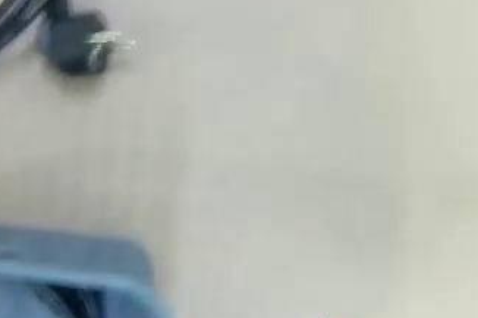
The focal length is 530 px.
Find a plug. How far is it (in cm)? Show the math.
Position in the image: (78, 46)
Endpoints: (53, 67), (103, 19)
Apparent size = √((103 − 53)² + (67 − 19)²) = 69 px
Physical size ≈ 3.9 cm
Depth = focal length × physical size / apparent size = 530 × 3.9 / 69 = 30.0 cm
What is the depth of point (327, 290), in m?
0.342
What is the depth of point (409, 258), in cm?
33.9
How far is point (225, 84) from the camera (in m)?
0.317
